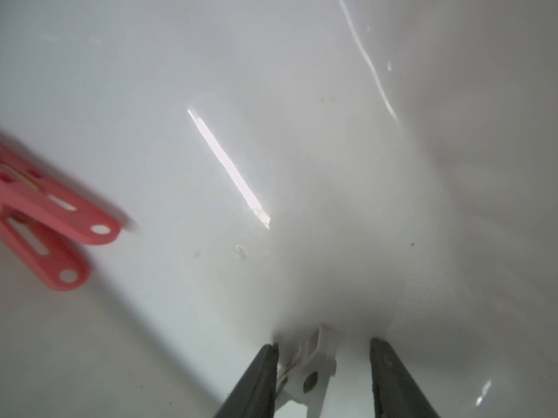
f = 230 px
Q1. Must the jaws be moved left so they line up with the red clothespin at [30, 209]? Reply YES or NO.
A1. YES.

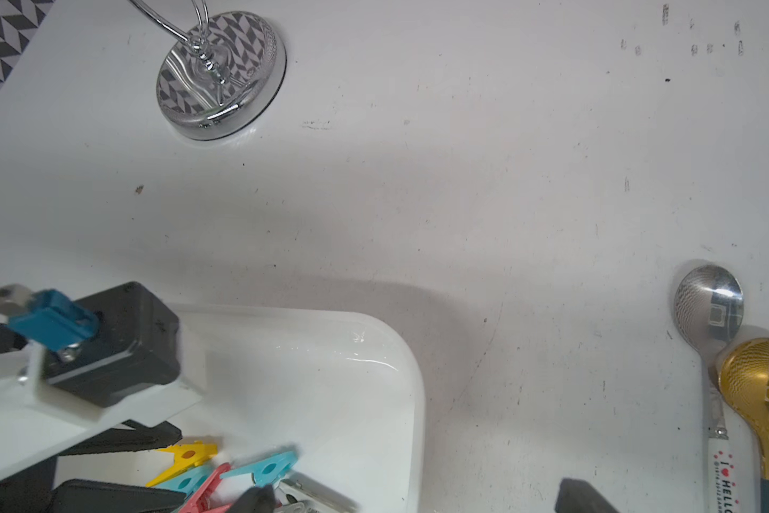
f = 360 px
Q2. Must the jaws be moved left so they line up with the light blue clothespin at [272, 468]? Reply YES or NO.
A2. YES.

